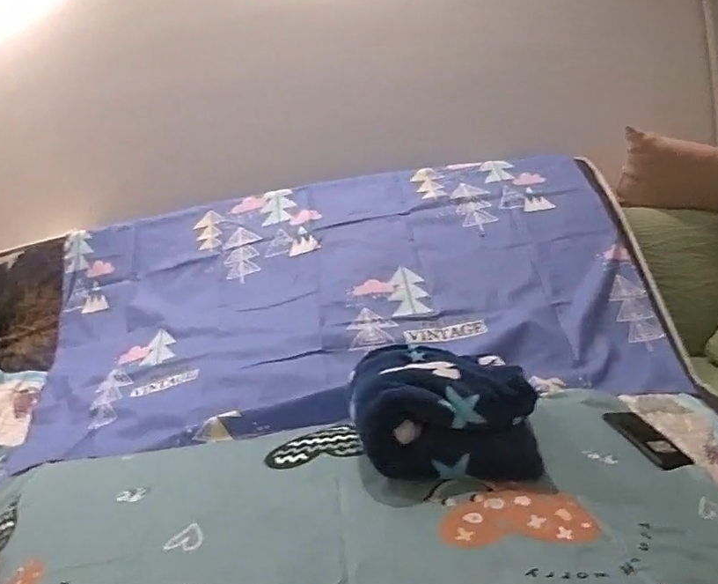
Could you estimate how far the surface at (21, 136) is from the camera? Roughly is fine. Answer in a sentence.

The z-distance from the camera to the surface at (21, 136) is 1.6 m.

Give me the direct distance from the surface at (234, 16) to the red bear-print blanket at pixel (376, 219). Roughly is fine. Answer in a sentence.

The camera can't see the red bear-print blanket from here.

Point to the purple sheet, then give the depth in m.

(322, 270), 1.3 m

